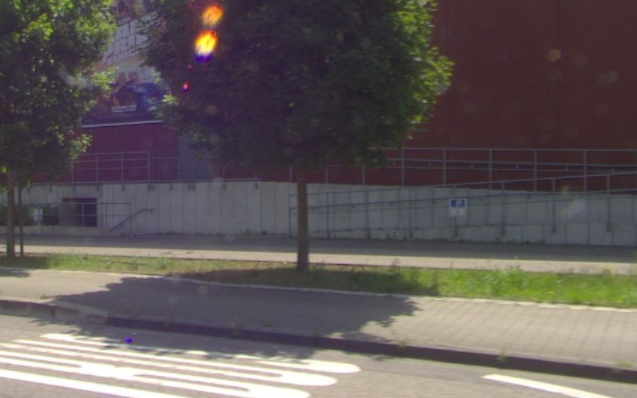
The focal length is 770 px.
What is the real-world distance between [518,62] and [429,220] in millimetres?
5200

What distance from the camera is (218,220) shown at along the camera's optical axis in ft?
85.8

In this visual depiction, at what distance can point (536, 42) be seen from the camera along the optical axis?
79.9ft

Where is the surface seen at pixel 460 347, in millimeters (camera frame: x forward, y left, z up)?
(8666, -1439, -1510)

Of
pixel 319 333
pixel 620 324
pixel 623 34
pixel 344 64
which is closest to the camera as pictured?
pixel 319 333

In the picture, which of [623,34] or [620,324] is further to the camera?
[623,34]

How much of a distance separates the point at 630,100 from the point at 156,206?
1467 cm

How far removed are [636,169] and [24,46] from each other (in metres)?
16.8

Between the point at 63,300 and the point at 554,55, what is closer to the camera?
the point at 63,300

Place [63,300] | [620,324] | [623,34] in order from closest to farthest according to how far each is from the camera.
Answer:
[620,324]
[63,300]
[623,34]

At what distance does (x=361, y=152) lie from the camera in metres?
14.0

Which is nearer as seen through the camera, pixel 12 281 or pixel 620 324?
pixel 620 324

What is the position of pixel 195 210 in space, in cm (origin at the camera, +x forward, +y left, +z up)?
(2645, 426, -39)

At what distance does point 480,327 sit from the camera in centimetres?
973

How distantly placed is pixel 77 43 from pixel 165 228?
10291mm

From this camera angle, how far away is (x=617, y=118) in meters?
23.7

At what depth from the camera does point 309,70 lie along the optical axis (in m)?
12.5

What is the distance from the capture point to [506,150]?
2303cm

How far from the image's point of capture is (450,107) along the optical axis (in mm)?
25211

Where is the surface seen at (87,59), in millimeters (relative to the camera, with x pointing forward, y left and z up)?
(17680, 5430, 3203)

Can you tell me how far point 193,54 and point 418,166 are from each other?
541 inches

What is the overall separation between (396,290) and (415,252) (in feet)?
22.9

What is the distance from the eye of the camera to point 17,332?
9.22m
